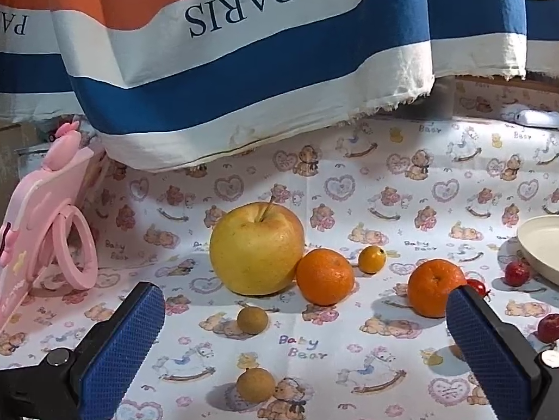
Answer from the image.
Checking the apple seen at (257, 243) against the tan round fruit seen at (254, 383), the farther from the camera turns out to be the apple.
Along the camera's viewing axis, the red fruit seen at (553, 324) is 0.187 metres out.
The apple seen at (257, 243) is roughly 0.083 metres across.
